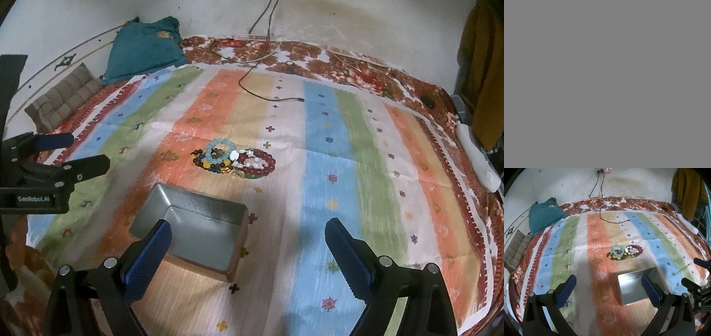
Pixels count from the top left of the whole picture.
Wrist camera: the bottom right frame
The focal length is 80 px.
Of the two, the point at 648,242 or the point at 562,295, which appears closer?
the point at 562,295

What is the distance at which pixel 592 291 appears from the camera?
0.243 metres

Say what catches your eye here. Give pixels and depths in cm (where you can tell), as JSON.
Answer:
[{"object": "floral bedsheet", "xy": [620, 202], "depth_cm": 76.1}, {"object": "black charging cable", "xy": [615, 222]}, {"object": "teal pillow", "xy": [544, 216]}, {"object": "striped cloth", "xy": [562, 248], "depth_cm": 37.2}, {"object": "brown folded cushion", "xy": [515, 248]}]

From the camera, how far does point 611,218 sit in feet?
1.835

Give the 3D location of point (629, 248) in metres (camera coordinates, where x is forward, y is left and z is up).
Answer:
(0.375, -0.102, 0.022)

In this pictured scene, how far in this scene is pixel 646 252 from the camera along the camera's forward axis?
362 millimetres

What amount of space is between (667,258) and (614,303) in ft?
1.125

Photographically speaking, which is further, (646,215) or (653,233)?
(646,215)

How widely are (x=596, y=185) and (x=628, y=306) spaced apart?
109.8 centimetres

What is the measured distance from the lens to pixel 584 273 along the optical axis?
0.945 ft

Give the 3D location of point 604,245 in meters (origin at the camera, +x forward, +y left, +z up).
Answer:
(0.385, 0.021, 0.035)

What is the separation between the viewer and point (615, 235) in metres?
0.437

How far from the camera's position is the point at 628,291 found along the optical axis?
24.7cm

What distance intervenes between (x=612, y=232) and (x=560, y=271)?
0.343 metres

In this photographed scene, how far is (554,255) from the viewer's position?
341 mm

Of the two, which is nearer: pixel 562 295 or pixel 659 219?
pixel 562 295

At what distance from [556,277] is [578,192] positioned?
0.956 meters

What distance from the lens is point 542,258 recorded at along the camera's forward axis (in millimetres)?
328
